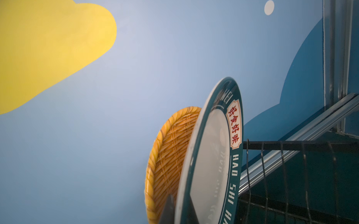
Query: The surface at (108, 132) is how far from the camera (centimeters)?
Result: 25.4 cm
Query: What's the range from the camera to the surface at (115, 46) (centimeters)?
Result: 23.1 cm
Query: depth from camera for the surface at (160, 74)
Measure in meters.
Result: 0.263 m
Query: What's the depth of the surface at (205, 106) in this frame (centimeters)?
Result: 9.3 cm
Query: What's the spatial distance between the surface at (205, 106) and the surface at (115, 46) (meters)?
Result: 0.215 m
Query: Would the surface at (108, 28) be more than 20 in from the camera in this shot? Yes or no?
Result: no
